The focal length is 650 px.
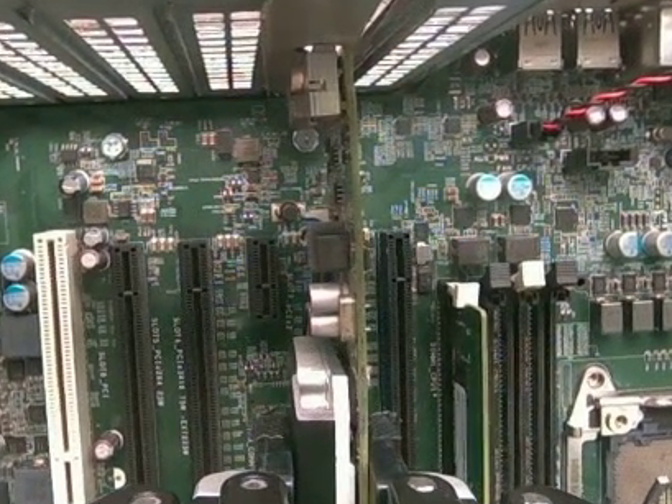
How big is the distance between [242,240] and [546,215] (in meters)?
0.10

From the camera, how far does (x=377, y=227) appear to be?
0.21 m

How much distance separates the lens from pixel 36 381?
19.5cm

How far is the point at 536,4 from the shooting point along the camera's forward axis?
0.11 meters

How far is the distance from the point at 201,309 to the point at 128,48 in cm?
9.5

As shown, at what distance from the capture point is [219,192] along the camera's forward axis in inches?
7.81

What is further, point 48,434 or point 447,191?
point 447,191

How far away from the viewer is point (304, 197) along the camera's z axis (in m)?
0.20

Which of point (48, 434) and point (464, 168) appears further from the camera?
point (464, 168)

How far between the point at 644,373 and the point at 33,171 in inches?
8.18

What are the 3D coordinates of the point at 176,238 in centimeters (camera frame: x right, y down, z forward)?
(-5.0, -0.4, 19.8)

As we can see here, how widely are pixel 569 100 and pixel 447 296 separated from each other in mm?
74

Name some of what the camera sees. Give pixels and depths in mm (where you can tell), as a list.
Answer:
- green motherboard [202,181]: 197 mm
- gpu [322,411]

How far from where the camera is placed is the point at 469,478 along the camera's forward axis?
0.661ft

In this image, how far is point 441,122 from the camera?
20.6cm

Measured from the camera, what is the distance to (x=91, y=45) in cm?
11.8

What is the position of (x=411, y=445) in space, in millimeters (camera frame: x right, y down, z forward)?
(24, 62, 211)

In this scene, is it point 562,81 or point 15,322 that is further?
point 562,81
